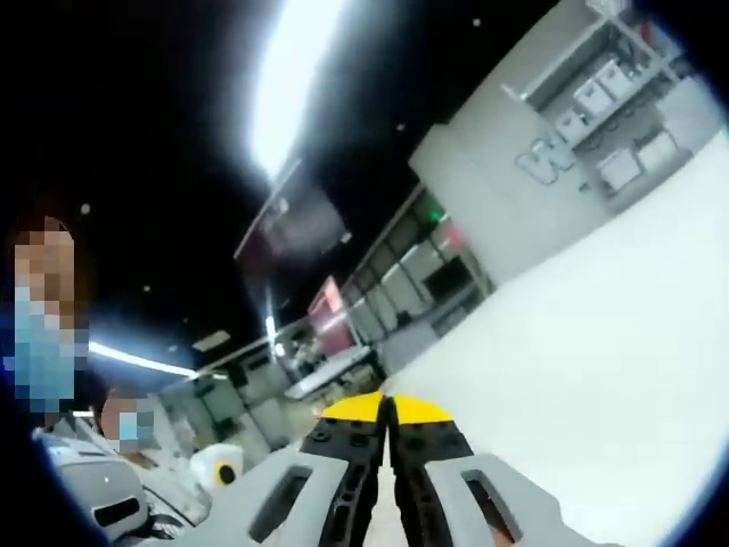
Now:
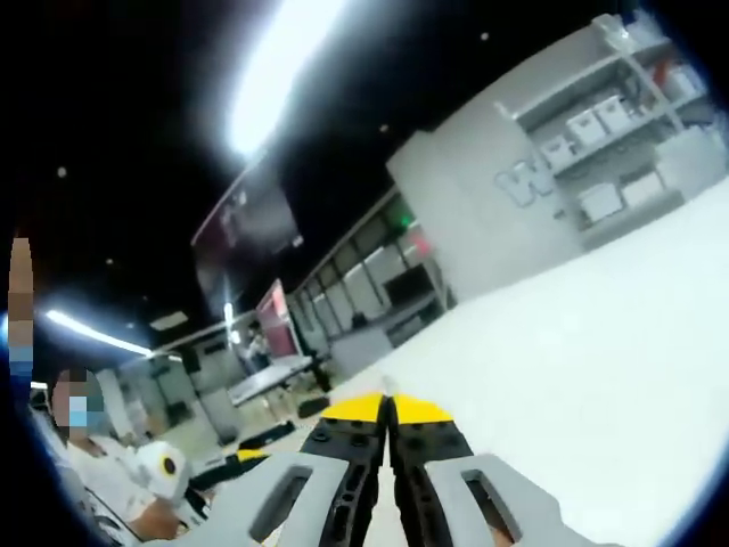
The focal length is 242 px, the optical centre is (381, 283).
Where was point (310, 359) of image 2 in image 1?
[366, 350]
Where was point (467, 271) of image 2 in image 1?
[503, 257]
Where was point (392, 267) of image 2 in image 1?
[429, 263]
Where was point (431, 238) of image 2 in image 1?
[463, 229]
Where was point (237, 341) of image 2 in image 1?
[281, 353]
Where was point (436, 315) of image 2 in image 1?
[477, 303]
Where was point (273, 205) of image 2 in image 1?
[317, 206]
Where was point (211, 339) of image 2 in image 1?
[255, 354]
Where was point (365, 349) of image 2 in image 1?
[412, 345]
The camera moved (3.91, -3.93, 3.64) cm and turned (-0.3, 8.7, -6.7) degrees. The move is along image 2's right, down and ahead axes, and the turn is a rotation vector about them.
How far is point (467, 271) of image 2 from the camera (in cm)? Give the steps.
Match in image 1: (503, 257)
Lens distortion: too large to triangulate
Depth by eye: about 266.4 cm
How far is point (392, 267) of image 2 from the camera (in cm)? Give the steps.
Match in image 1: (429, 263)
Lens distortion: small
Corrected for the turn = (429, 263) rotated by (0.3, -8.7, 6.7) degrees = (394, 266)
Disparity in x = 394 - 392 = 2 px, too small to triangulate
Depth by eye: about 421.1 cm
